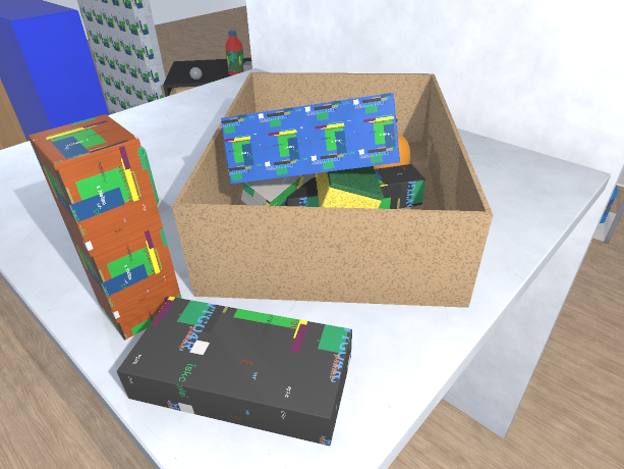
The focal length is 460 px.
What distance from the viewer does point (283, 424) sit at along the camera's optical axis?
36.7cm

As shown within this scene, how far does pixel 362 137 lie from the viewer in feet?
1.603

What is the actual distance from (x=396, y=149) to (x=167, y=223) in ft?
1.072

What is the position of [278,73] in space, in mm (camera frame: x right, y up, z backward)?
(-55, 262, -749)

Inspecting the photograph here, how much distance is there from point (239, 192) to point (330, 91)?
0.236 m

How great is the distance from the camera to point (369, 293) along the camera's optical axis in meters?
0.487

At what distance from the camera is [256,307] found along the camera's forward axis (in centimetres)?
49.5

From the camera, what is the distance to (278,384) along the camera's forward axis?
36.9 centimetres

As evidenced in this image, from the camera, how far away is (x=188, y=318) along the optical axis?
429 mm

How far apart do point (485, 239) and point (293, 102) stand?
1.495 ft

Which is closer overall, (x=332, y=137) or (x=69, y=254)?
(x=332, y=137)

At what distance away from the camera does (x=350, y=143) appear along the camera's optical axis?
0.492 meters

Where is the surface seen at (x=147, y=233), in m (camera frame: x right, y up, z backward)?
(-0.152, 0.000, -0.423)

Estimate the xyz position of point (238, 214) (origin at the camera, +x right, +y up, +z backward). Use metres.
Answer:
(-0.070, 0.019, -0.438)

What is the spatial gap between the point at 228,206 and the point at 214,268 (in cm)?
8.2

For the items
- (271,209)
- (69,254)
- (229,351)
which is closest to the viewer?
(229,351)

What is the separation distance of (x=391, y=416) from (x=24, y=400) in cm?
128.1

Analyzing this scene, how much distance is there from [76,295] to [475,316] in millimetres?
438

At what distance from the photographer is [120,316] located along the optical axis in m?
0.445

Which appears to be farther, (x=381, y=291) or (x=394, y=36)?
(x=394, y=36)

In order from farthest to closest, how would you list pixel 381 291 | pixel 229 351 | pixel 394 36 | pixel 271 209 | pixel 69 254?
pixel 394 36 > pixel 69 254 > pixel 381 291 > pixel 271 209 > pixel 229 351

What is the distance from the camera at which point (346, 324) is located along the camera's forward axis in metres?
0.473

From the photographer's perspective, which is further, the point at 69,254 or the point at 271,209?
the point at 69,254
